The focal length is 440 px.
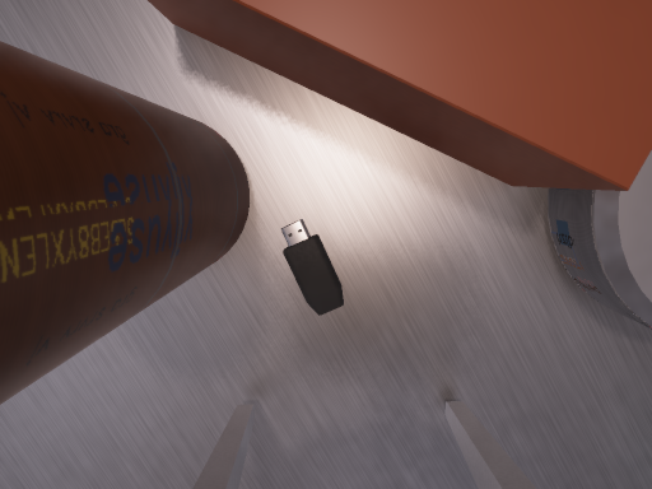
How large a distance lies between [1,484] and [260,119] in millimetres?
174

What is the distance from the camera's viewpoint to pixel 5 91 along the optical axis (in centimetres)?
4.6

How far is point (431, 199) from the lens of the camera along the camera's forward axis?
5.92 inches

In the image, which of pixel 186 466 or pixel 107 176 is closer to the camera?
pixel 107 176

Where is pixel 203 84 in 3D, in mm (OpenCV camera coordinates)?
(-41, -54, 147)

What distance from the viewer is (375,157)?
14.9 centimetres

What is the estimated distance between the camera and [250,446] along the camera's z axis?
6.55 inches

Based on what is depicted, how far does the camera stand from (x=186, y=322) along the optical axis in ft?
0.525

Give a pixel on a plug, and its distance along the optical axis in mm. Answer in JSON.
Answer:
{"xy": [312, 269], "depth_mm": 148}

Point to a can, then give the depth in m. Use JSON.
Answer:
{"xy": [98, 210], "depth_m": 0.056}

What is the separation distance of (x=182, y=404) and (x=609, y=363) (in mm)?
156

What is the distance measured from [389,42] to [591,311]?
12.3 cm

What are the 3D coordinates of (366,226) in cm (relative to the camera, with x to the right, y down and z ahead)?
(1.4, -0.6, 15.3)

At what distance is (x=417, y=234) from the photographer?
15.2cm

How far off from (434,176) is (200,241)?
0.085m

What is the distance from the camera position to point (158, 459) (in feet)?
0.553

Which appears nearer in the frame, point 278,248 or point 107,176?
point 107,176

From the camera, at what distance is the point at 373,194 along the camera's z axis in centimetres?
15.1
